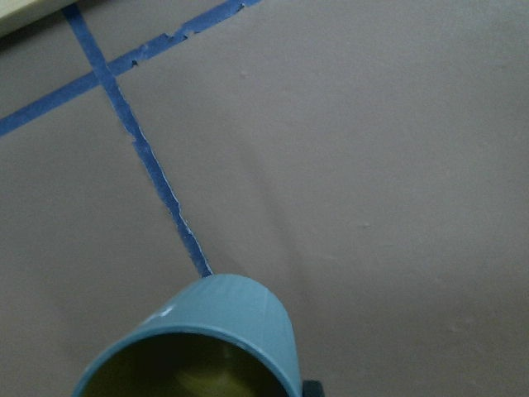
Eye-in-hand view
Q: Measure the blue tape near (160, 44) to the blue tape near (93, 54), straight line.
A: 43 mm.
